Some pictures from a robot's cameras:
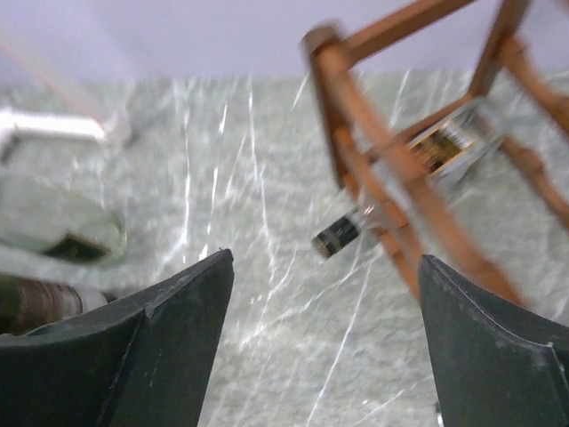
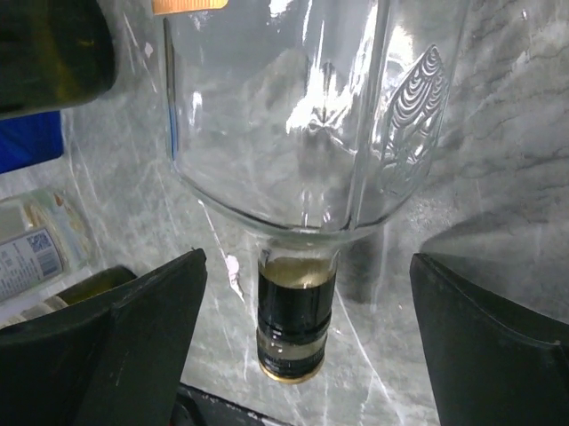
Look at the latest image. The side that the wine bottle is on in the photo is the left.
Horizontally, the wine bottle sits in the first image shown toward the left.
